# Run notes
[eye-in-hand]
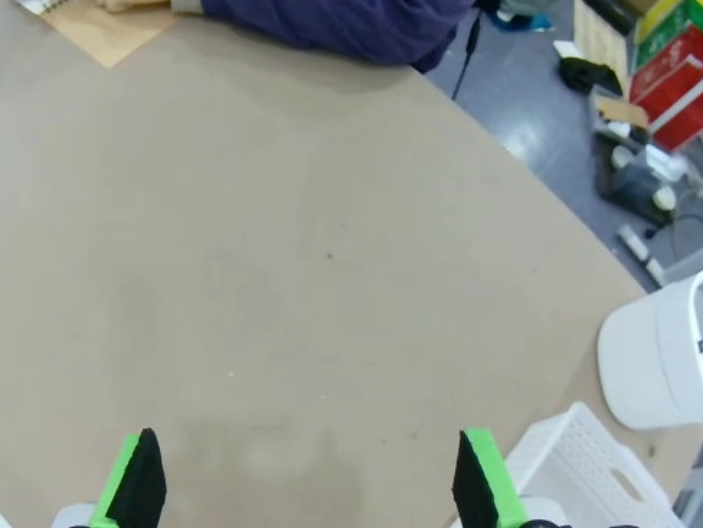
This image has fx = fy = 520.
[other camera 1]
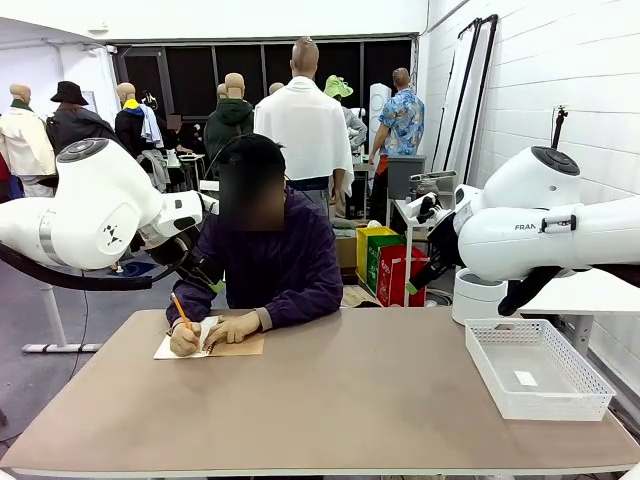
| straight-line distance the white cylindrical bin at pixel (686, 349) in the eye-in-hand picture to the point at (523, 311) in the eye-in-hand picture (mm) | 165 |
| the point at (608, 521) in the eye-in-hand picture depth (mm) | 435 |
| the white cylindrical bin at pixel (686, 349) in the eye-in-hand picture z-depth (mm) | 370 |
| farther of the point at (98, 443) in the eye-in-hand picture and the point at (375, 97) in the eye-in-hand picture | point at (375, 97) in the eye-in-hand picture |
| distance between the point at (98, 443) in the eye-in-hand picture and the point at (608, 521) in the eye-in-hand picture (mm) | 479 |
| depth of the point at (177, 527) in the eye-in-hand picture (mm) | 356 |
